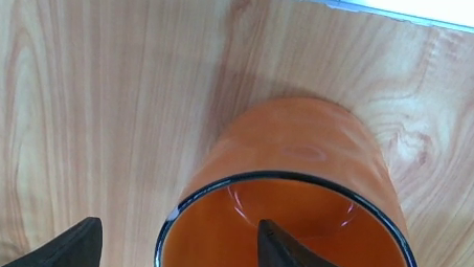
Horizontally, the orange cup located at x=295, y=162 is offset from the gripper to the right.
